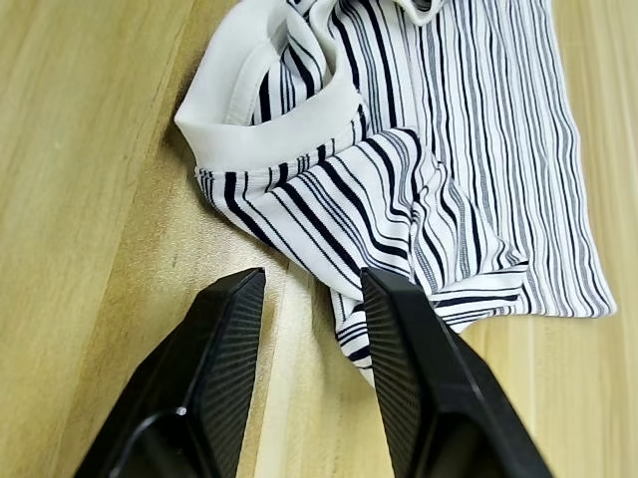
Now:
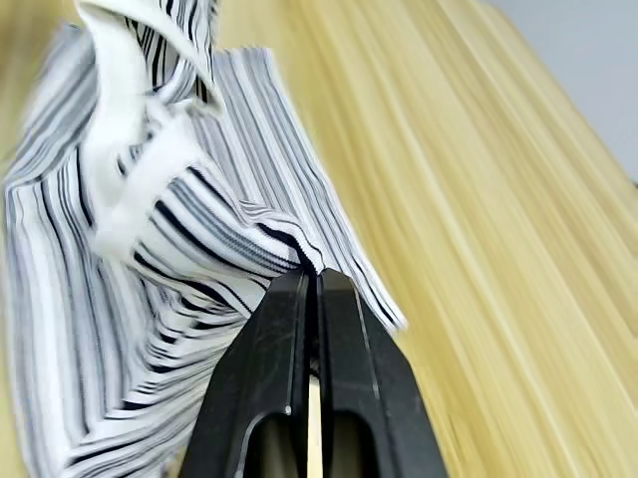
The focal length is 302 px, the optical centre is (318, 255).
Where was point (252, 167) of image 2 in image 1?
[524, 88]
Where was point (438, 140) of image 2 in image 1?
out of view
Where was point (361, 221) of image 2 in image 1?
[589, 189]
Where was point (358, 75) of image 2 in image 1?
[604, 44]
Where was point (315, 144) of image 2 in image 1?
[569, 93]
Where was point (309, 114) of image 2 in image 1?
[568, 60]
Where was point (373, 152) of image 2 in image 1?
[606, 128]
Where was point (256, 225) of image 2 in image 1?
moved
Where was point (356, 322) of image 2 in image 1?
on the gripper
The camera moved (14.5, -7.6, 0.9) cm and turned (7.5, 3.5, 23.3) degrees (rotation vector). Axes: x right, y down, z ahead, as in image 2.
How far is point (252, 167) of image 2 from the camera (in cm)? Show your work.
Same point in image 1: (524, 88)
Lens distortion: small
Corrected for the turn = (524, 88) rotated by (-7.5, -3.5, -23.3) degrees = (419, 84)
Disparity in x = 419 − 252 = 167 px
Pixels from centre = 419 − 318 = 101 px
Depth = (focal length × move right − pixels from centre × move ahead) ÷ disparity = (302 × 14.5 − 101 × 0.9) ÷ 167 = (4379 − 90.9) ÷ 167 = 4288.1 ÷ 167 = 25.7 cm
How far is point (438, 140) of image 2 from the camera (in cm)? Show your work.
Same point in image 1: out of view, so can't triangulate
Depth ≈ 38.7 cm
